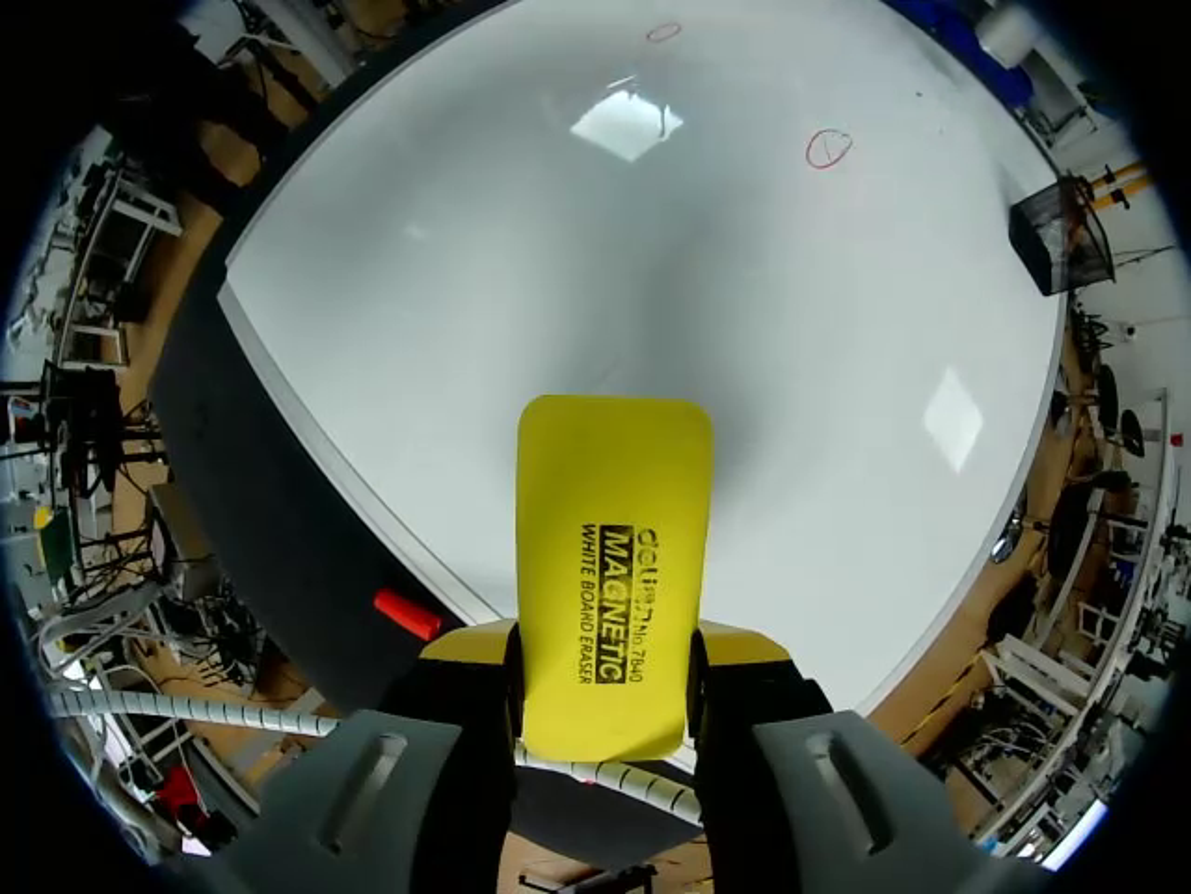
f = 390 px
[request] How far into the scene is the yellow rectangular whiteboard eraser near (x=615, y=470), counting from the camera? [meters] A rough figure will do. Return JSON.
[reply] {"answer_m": 0.09}
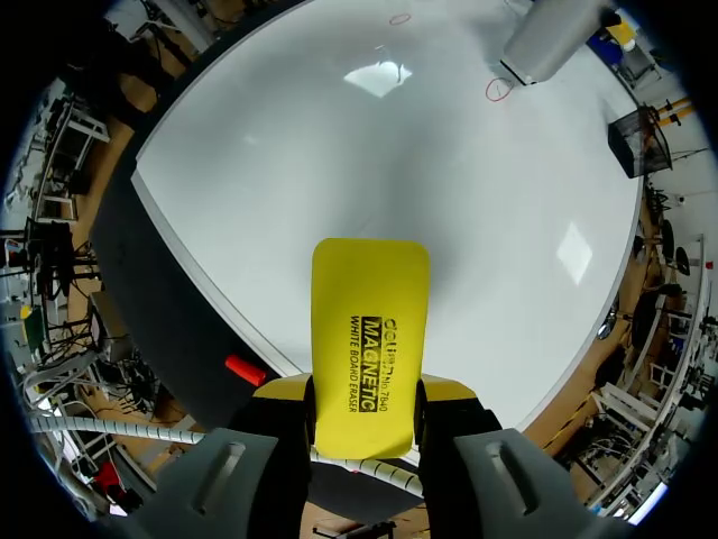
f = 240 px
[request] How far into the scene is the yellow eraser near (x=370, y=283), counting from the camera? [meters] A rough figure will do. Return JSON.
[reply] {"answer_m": 0.09}
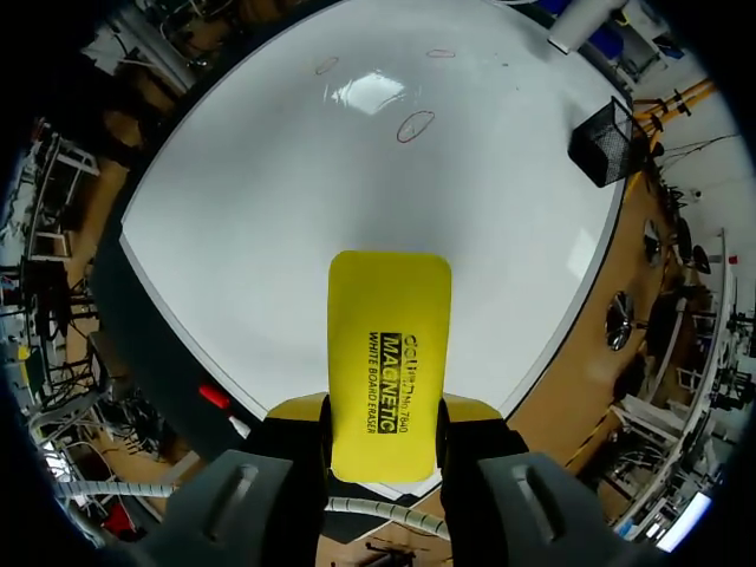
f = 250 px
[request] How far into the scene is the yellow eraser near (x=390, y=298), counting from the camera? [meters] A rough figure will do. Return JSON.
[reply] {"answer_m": 0.09}
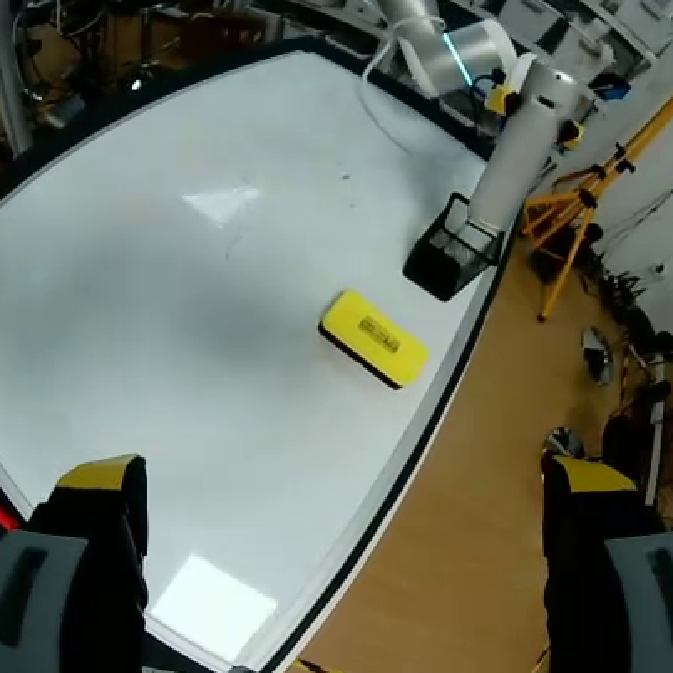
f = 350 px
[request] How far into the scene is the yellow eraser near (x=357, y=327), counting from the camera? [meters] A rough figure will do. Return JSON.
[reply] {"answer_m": 0.35}
